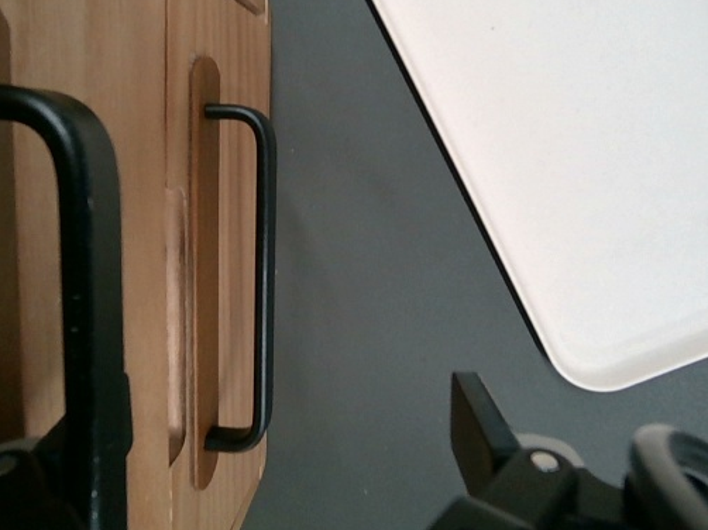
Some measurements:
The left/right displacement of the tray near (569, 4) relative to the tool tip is 16.4 centimeters right.
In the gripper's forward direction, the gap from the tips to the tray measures 20.3 centimeters.
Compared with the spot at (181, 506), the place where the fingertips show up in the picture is higher.
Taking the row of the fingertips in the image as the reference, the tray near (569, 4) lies above it.
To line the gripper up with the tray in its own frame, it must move 14.8 centimeters up.
